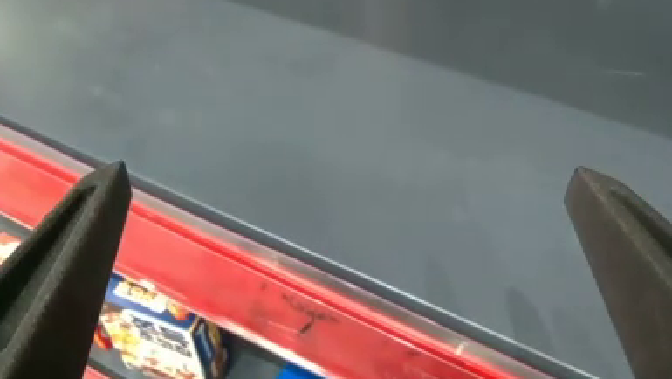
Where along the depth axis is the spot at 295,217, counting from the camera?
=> 26.4 cm
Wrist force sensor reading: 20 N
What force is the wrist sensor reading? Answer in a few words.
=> 20 N
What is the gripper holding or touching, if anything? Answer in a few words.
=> Nothing, as far as can be seen.
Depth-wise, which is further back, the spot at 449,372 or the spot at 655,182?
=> the spot at 655,182
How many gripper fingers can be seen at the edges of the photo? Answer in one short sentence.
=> There are two gripper fingers.
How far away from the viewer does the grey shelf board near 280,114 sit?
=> 30.3 cm
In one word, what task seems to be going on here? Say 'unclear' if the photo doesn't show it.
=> Unclear
